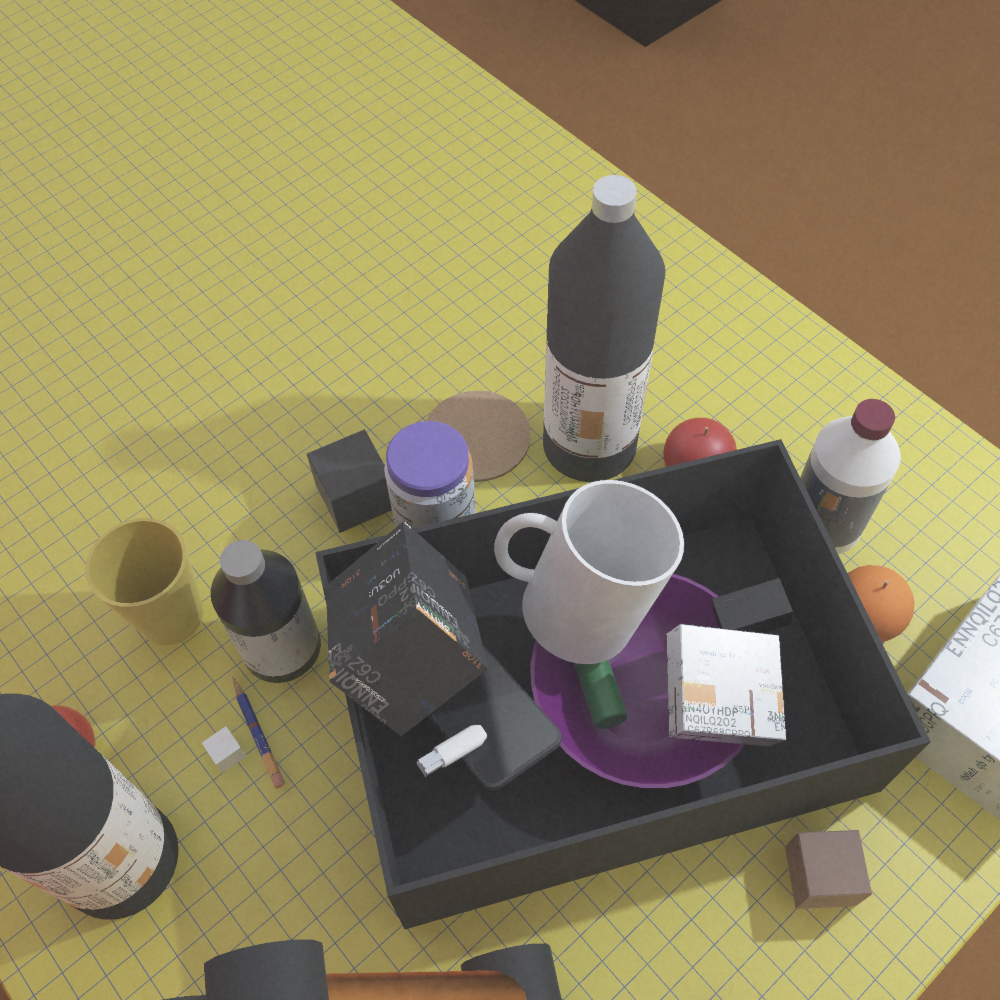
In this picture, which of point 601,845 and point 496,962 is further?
point 601,845

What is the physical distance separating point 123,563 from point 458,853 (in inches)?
14.07

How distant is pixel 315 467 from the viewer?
37.08 inches

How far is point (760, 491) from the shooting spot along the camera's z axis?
931 millimetres

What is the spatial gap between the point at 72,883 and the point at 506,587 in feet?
1.331

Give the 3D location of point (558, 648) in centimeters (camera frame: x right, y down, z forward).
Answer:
(4.4, 11.1, 81.4)

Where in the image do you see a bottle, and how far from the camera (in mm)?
[600,336], 819 mm

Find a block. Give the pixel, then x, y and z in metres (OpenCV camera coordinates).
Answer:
(827, 869), at (0.233, 0.263, 0.773)

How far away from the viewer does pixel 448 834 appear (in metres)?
0.831

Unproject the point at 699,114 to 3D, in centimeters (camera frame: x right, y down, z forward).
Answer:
(40.2, -77.7, 218.9)

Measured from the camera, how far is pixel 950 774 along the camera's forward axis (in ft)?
2.751

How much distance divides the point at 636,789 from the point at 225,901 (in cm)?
32.2

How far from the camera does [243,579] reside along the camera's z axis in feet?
2.554

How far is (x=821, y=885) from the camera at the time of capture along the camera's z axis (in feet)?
2.517

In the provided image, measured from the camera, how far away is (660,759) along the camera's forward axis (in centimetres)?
84.7

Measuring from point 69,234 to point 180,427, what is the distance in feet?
0.982

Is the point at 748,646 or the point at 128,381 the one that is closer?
the point at 748,646

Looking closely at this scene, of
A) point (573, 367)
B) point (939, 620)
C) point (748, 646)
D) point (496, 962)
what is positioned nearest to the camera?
point (496, 962)

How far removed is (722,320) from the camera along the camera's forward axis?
3.584 feet
